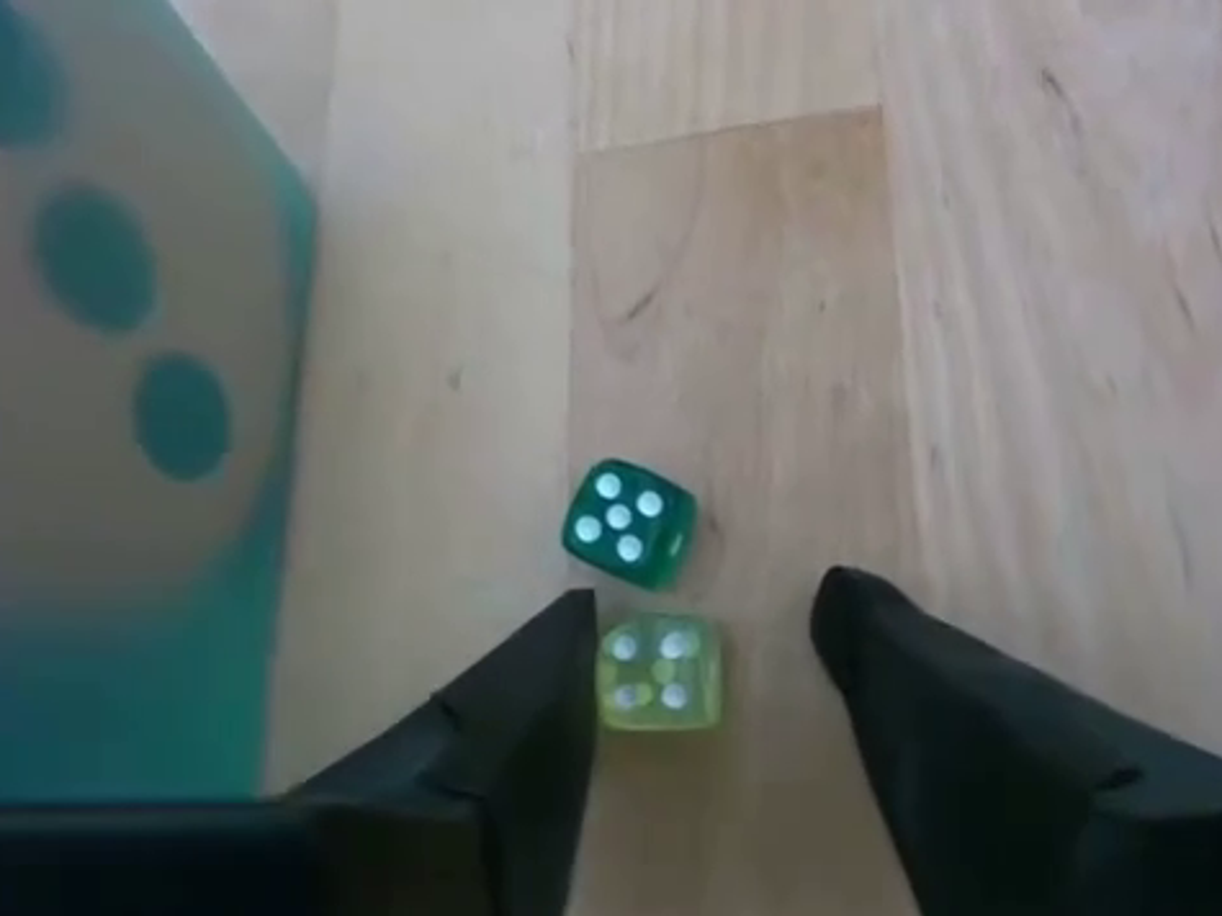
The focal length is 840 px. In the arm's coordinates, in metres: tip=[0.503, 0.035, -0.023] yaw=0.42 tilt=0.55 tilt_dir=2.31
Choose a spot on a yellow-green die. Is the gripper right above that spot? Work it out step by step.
Yellow-green die: at (659, 675)
Where the gripper would land: (724, 617)
Gap right in the image ≈ -0.008 m
Gap up in the image ≈ -0.007 m
Image right, in the arm's axes = (cos(yaw), sin(yaw)) = (cos(0.42), sin(0.42)) = (0.913, 0.408)
Image up, in the arm's axes = (-sin(yaw), cos(yaw)) = (-0.408, 0.913)
Move = gap right × image right + gap up × image up = -0.008 × (0.913, 0.408) + (-0.007) × (-0.408, 0.913) = (-0.004, -0.010) m
Target = tip + move = (0.503, 0.035) + (-0.004, -0.010) = (0.499, 0.025) m
Distance to move = √((-0.004)² + (-0.010)²) = 0.011 m
Lined up (within 0.02 m)? 0.011 < 0.02, so yes
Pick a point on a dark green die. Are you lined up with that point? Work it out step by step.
Dark green die: at (629, 523)
Where the gripper would land: (724, 617)
Gap right in the image ≈ -0.011 m
Gap up in the image ≈ 0.013 m
Image right, in the arm's axes = (cos(yaw), sin(yaw)) = (cos(0.42), sin(0.42)) = (0.913, 0.408)
Image up, in the arm's axes = (-sin(yaw), cos(yaw)) = (-0.408, 0.913)
Move = gap right × image right + gap up × image up = -0.011 × (0.913, 0.408) + 0.013 × (-0.408, 0.913) = (-0.015, 0.007) m
Target = tip + move = (0.503, 0.035) + (-0.015, 0.007) = (0.488, 0.042) m
Distance to move = √((-0.015)² + 0.007²) = 0.017 m
Lined up (within 0.02 m)? 0.017 < 0.02, so yes
